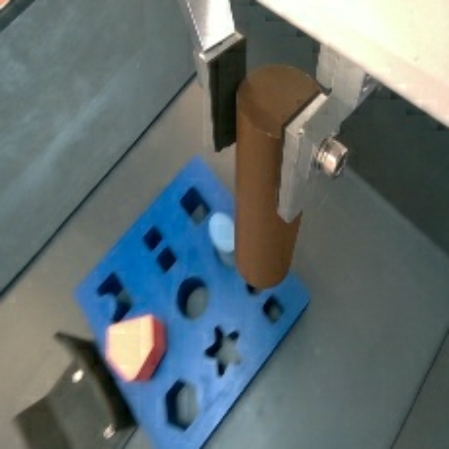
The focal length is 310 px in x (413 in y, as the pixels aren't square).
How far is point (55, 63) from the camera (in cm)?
46.9
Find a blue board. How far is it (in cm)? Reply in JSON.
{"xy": [168, 256], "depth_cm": 43.9}
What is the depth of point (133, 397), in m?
0.370
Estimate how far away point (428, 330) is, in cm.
40.7
